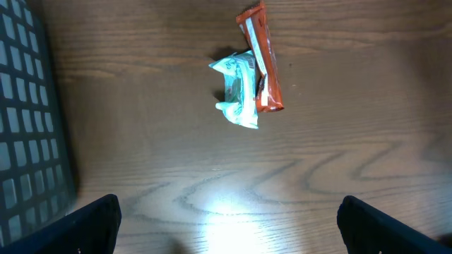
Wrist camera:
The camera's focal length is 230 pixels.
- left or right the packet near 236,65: right
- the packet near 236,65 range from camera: 337 mm
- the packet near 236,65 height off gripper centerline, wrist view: up 5 mm
